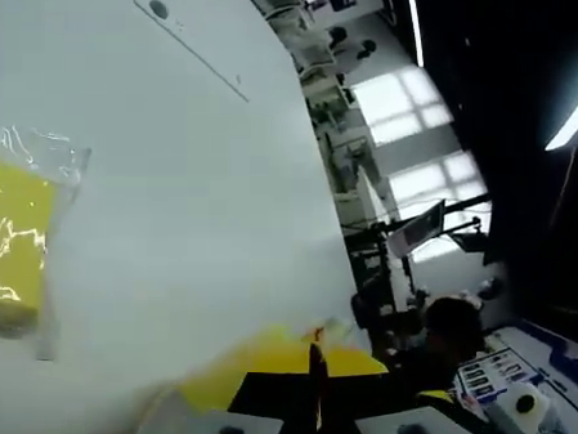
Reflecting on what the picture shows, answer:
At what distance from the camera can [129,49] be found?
221mm

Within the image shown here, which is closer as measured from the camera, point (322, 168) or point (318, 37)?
point (322, 168)

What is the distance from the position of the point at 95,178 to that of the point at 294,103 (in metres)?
0.73

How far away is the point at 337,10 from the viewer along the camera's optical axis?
2942mm

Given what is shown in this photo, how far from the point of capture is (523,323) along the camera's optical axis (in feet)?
9.18

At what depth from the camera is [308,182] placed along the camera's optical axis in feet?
2.17

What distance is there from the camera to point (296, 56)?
107.63 inches

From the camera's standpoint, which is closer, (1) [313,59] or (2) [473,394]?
(2) [473,394]

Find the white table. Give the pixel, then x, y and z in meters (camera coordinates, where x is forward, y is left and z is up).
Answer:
[195, 193], at (0.280, 0.101, 0.025)

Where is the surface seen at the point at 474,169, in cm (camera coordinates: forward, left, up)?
(416.9, -342.3, 90.4)

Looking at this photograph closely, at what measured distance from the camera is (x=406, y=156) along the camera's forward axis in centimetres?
470.4

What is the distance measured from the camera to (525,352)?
1.92m

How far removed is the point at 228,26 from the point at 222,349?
24.41 inches

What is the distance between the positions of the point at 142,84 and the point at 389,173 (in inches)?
198.00

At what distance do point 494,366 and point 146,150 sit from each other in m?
3.51

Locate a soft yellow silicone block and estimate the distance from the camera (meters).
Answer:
(272, 365), 0.091 meters

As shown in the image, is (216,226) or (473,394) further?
(473,394)

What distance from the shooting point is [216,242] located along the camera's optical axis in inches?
11.31

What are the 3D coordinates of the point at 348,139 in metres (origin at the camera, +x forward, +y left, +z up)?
(4.992, -1.115, 1.485)
